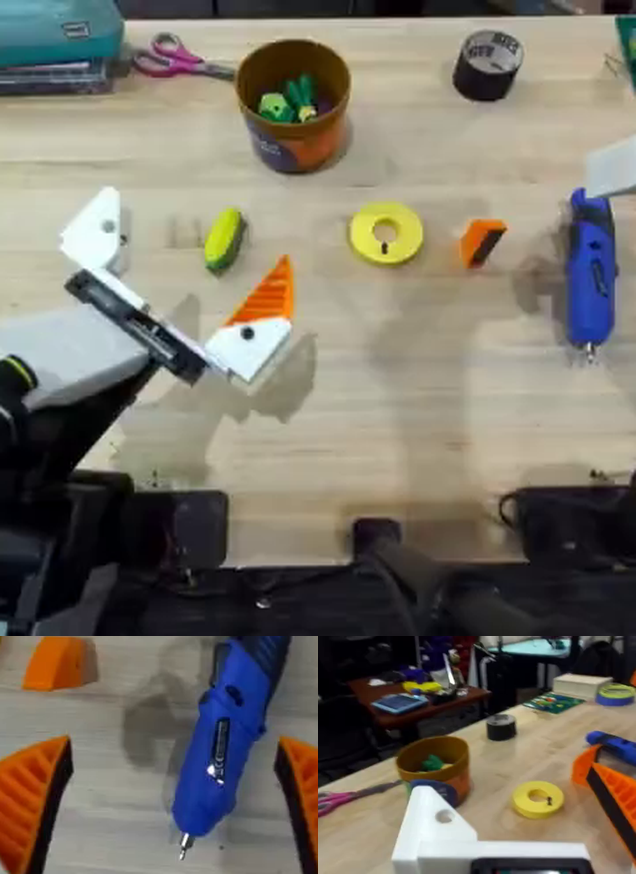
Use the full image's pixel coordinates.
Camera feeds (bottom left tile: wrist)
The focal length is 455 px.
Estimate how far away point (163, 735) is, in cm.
38.5
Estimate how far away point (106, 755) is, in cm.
39.0
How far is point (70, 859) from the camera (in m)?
0.403
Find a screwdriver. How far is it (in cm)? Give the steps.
Pixel: (237, 705)
Opposite edges: (197, 710), (265, 730)
Span in pixels = √((265 − 197)² + (730 − 710)²) = 71 px
Real span ≈ 5.5 cm
Distance = focal length × real span / span in pixels = 455 × 5.5 / 71 = 35.2 cm
